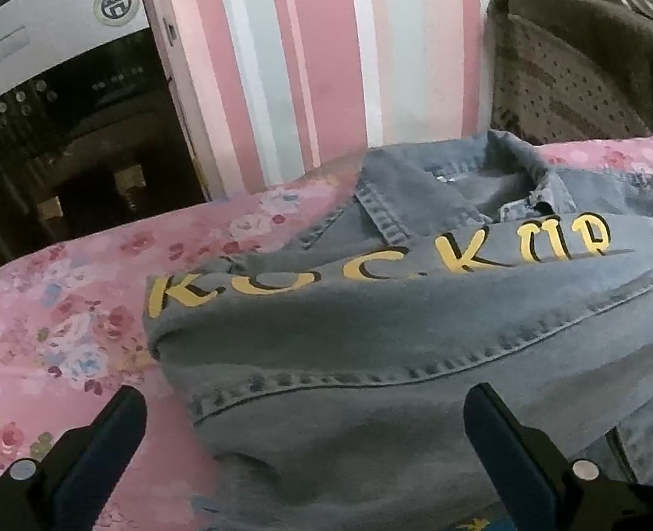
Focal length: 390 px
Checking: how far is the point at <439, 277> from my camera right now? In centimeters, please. Looking through the camera, the point at <439, 277> is about 19.2 cm away.
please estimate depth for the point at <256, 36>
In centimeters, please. Along the camera's viewing axis, the point at <256, 36> is 63.8 cm out.
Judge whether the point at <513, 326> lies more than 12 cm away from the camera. Yep.
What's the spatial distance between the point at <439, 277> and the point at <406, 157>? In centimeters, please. Measured in 3D, the distance from the point at <439, 277> to the point at <406, 157> is 18.1 cm.
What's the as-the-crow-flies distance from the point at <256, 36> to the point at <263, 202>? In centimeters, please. The real-world distance between the point at <256, 36> and the point at <263, 202> is approximately 48.4 cm.
